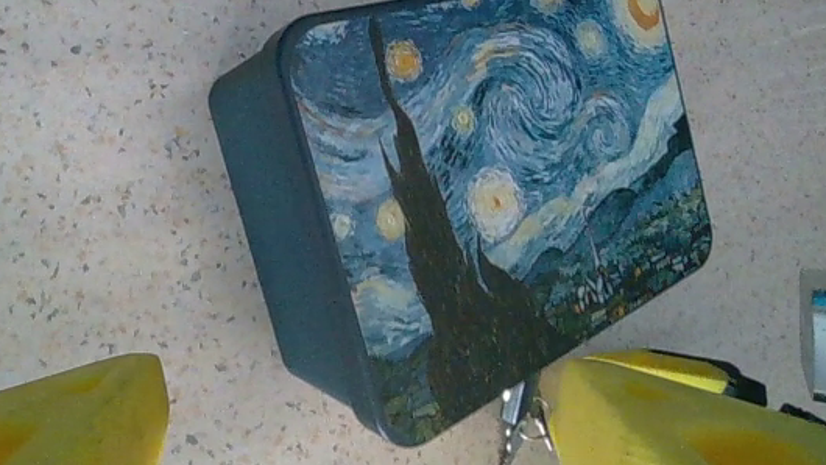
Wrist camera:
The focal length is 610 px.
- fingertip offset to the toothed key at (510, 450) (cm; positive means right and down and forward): (7.3, 17.9, 13.0)
